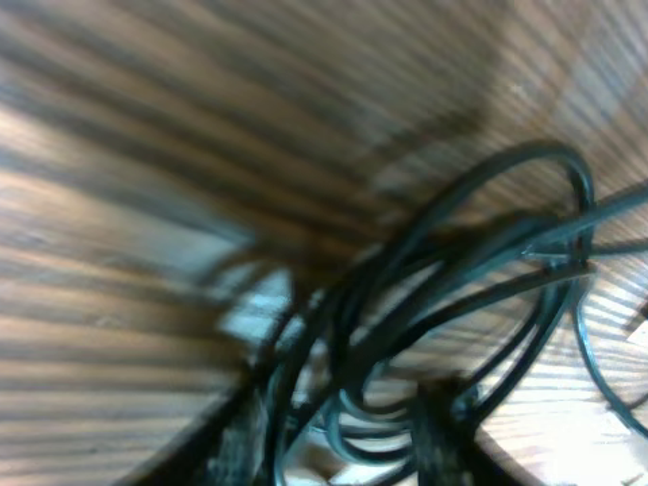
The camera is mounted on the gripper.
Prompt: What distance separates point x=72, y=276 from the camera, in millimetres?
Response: ~64 mm

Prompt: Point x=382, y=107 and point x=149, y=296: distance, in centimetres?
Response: ~4.8 cm

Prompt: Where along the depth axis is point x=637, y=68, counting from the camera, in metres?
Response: ~0.084 m

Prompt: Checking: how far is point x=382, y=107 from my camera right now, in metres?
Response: ~0.067 m

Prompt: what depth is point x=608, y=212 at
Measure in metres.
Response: ~0.109 m

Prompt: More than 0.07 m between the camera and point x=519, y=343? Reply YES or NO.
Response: YES

